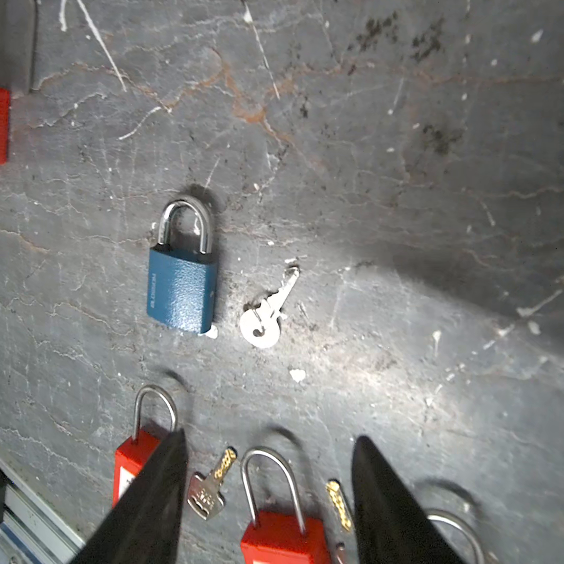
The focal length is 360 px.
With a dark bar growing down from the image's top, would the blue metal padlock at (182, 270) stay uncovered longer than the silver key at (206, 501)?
no
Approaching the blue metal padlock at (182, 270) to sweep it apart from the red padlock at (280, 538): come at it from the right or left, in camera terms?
right
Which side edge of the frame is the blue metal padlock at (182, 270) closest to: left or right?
left
